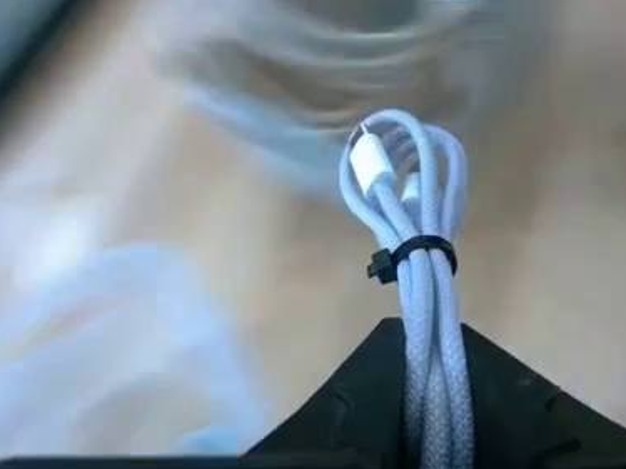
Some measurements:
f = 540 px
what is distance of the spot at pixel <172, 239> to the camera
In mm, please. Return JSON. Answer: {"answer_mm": 312}
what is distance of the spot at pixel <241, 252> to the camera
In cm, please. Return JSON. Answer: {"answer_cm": 29.9}
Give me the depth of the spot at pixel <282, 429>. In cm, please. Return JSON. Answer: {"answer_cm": 6.5}
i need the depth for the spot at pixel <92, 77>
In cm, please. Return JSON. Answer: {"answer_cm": 38.2}
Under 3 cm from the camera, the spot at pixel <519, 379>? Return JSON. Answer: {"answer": false}
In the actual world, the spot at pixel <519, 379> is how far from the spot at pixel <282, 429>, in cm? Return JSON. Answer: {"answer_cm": 3.5}
